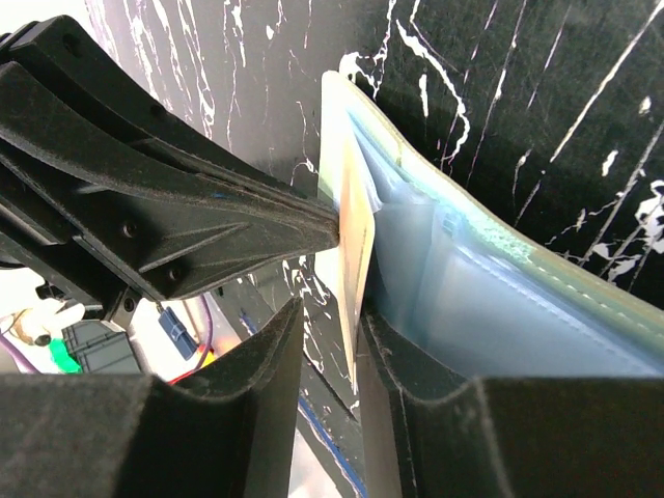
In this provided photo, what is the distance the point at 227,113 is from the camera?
9.58 inches

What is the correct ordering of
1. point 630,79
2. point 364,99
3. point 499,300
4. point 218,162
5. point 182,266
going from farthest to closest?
point 182,266
point 218,162
point 364,99
point 499,300
point 630,79

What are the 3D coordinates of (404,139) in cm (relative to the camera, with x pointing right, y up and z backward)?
(2.0, 3.2, -11.6)

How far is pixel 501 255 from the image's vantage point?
96 millimetres

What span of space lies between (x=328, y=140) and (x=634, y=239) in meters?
0.105

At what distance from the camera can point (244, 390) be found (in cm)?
6.6

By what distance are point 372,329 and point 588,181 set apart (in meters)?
0.061

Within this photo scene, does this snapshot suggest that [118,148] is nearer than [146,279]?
Yes

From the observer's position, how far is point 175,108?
0.334m

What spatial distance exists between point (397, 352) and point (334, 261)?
0.308 ft

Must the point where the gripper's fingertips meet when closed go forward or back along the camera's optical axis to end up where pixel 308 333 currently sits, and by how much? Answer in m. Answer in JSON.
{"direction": "forward", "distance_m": 0.115}

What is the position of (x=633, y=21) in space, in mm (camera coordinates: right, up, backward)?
(53, 41, -71)

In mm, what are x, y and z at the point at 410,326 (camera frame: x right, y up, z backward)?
(25, -23, -130)

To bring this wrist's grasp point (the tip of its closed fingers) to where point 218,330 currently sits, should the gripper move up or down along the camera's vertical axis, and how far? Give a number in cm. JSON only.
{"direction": "down", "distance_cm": 8.7}

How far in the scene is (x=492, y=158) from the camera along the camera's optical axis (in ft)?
0.341

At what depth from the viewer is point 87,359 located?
248.2cm

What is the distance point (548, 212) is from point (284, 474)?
8.8 cm

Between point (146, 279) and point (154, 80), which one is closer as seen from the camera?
point (146, 279)

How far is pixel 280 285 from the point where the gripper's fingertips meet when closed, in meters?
0.133

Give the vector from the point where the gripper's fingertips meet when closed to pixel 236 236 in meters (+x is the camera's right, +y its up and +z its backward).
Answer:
(-0.038, 0.027, -0.015)

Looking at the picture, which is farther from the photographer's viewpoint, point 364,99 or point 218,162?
point 218,162

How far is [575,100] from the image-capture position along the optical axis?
0.271 ft

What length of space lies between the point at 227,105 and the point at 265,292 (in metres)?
0.138

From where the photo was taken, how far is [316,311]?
0.783 ft

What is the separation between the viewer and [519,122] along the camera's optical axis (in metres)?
0.095

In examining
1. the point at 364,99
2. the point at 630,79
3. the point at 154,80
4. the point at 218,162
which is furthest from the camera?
the point at 154,80

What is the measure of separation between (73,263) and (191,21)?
165 mm
